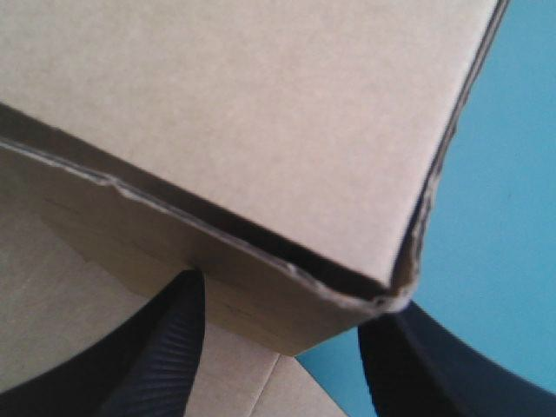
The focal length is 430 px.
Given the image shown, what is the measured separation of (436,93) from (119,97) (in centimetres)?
6.2

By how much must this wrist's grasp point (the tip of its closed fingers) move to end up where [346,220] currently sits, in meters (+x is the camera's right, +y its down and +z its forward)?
(0.011, -0.026, -0.045)

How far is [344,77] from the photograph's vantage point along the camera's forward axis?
0.086 m

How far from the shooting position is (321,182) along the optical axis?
79mm

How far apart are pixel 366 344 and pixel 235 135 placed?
0.220 ft

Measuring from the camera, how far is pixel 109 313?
0.255m

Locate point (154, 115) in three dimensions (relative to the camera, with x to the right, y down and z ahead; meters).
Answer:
(-0.024, -0.014, 0.083)

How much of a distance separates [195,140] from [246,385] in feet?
0.665

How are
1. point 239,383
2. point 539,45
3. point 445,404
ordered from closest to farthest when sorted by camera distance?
point 445,404 < point 239,383 < point 539,45

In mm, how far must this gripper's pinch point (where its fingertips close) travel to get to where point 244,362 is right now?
144

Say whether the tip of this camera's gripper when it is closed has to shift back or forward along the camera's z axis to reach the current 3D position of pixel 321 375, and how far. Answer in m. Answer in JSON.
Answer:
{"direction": "forward", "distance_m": 0.123}

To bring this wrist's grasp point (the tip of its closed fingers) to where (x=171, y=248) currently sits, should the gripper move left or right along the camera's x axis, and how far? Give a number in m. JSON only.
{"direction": "left", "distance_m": 0.029}

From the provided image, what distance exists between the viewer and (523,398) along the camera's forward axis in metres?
0.065

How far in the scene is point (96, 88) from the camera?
84 millimetres

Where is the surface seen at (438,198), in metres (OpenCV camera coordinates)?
(0.103, 0.007, 0.275)

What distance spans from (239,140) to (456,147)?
0.239m

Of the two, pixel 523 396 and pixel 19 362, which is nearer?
pixel 523 396

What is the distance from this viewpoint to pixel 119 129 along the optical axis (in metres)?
0.082

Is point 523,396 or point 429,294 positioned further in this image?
point 429,294

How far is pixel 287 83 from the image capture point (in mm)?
86

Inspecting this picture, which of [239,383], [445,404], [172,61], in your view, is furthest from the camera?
[239,383]

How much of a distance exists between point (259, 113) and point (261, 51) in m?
0.014

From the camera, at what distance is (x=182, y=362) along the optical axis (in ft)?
0.327

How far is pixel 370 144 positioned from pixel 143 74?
46 mm

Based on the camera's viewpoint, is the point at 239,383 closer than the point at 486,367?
No

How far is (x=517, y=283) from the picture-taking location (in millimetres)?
260

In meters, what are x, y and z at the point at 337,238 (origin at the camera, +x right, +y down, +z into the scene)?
(0.011, 0.009, 0.076)
